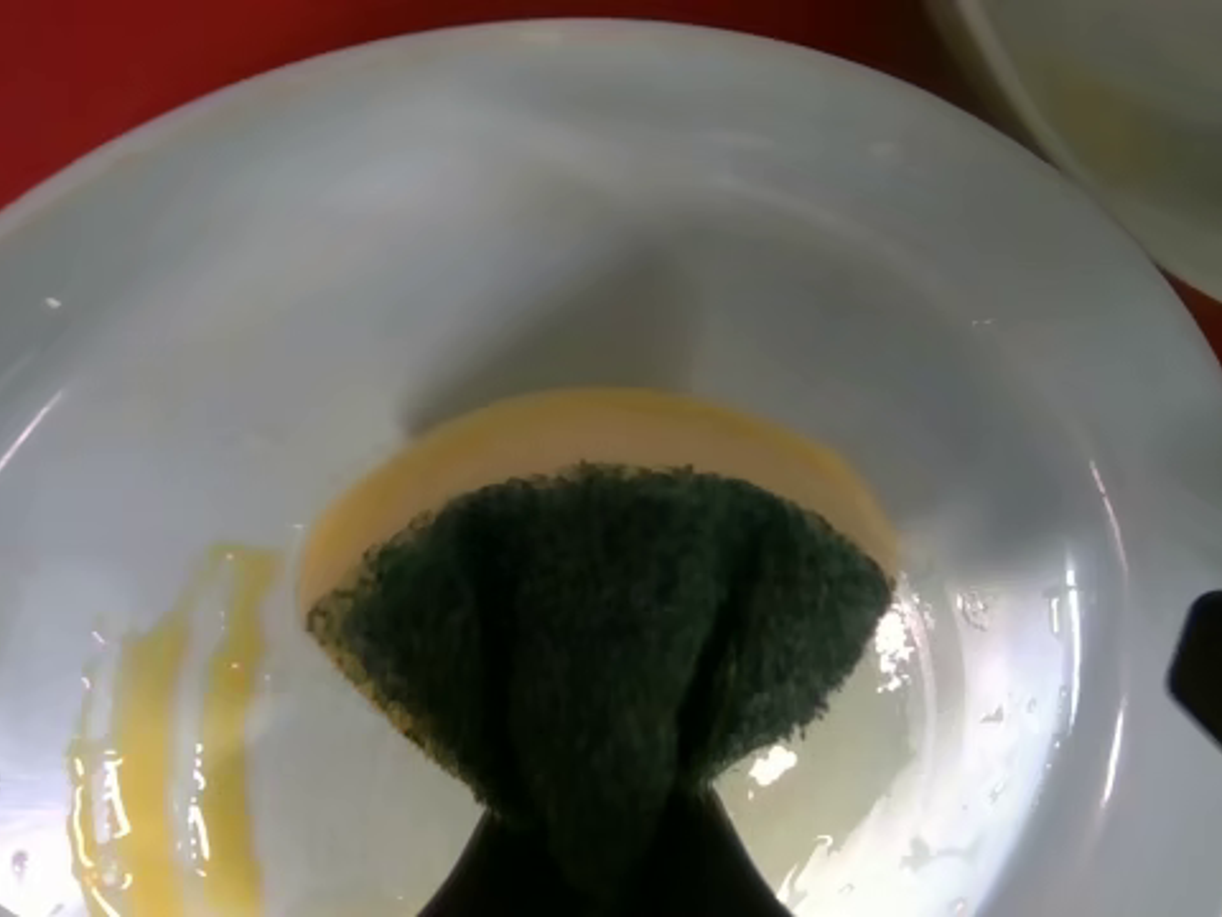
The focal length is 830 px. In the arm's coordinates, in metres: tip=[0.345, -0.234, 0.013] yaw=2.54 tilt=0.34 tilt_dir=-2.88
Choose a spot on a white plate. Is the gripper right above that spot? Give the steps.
White plate: pixel (472, 215)
Going straight down, the gripper lands at: (576, 679)
Offset right in the image ≈ -0.014 m
Offset up in the image ≈ 0.061 m
Image right, in the arm's axes = (cos(yaw), sin(yaw)) = (cos(2.54), sin(2.54)) = (-0.824, 0.566)
Image up, in the arm's axes = (-sin(yaw), cos(yaw)) = (-0.566, -0.824)
Move = offset right × image right + offset up × image up = -0.014 × (-0.824, 0.566) + 0.061 × (-0.566, -0.824) = (-0.023, -0.058) m
Target = tip + move = (0.345, -0.234) + (-0.023, -0.058) = (0.322, -0.292) m
Distance to move = √((-0.023)² + (-0.058)²) = 0.062 m
Lined up (within 0.02 m)? 0.062 ≥ 0.02, so no
